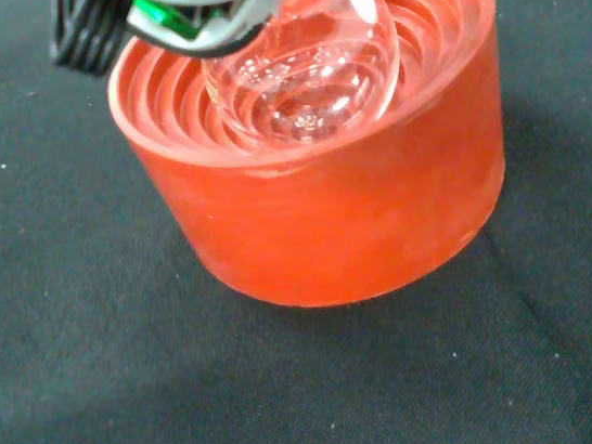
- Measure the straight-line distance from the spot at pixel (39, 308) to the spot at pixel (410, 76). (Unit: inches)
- ~4.9in.
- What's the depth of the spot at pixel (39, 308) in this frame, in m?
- ~0.194m.
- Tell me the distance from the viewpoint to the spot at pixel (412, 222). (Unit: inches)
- ~5.9in.
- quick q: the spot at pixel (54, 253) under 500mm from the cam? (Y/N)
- Y.
